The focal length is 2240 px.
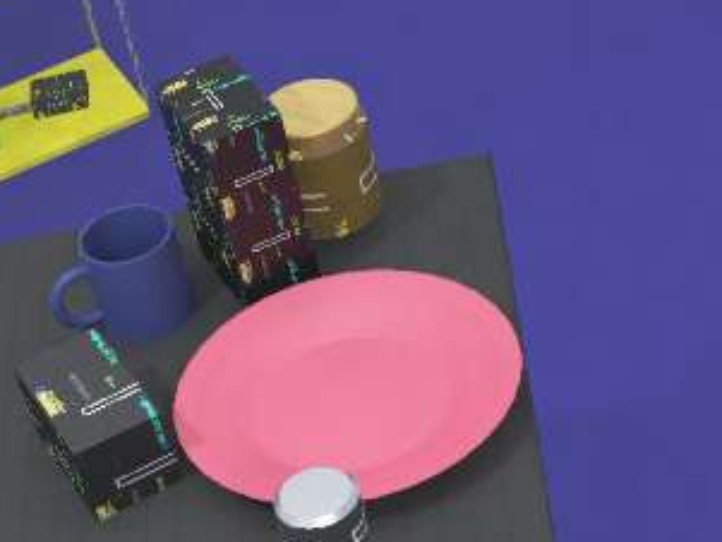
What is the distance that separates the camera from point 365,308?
1.685m

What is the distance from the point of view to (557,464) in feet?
8.209

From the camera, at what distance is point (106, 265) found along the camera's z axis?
167.8 centimetres

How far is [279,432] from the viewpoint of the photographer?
1.603 metres

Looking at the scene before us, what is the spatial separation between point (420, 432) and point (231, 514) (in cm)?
14.6

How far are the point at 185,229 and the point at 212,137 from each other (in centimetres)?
21.5

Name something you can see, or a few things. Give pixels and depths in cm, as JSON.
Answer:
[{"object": "mug", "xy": [135, 286], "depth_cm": 168.9}]

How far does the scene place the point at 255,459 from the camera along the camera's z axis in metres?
1.580

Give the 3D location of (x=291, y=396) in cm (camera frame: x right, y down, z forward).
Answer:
(-5.1, 9.2, 163.2)

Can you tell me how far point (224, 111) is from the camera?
5.418ft

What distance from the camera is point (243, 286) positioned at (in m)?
1.703

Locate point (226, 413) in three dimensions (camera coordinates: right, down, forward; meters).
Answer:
(-0.097, 0.104, 1.622)

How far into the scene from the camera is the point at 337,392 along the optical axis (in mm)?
1627
